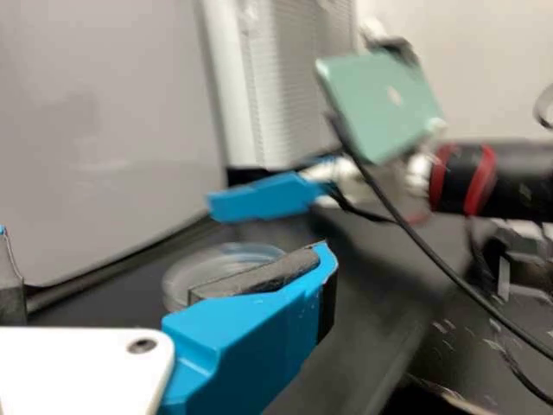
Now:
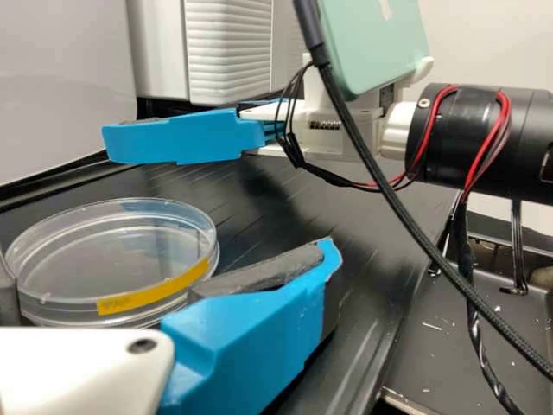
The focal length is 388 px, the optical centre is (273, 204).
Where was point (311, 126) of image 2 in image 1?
[354, 182]
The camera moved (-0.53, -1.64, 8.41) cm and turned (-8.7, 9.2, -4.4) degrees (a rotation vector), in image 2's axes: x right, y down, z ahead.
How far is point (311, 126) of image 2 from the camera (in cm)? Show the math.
Match in image 1: (354, 182)
Lens distortion: small
Corrected for the turn = (354, 182) rotated by (8.7, -9.2, 4.4) degrees = (295, 127)
Parallax in x = 295 − 311 = -16 px
Pixels from centre = 295 − 273 = 22 px
Depth = (focal length × move right − pixels from centre × move ahead) ÷ parallax = (388 × (-0.53) − 22 × 8.41) ÷ (-16) = (-205.64 − 185.02) ÷ (-16) = -390.66 ÷ (-16) = 24.4 cm
